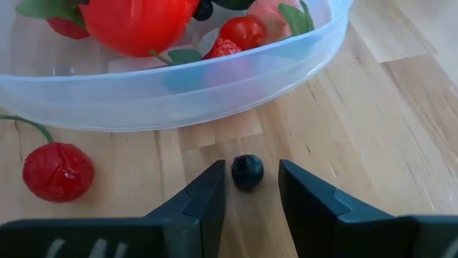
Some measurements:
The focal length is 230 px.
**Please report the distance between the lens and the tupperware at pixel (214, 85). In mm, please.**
82 millimetres.

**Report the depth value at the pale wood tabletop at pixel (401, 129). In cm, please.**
13 centimetres.

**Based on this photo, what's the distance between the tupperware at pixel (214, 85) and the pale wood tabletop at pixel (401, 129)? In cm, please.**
11 centimetres.

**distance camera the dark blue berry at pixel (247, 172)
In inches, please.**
4 inches.

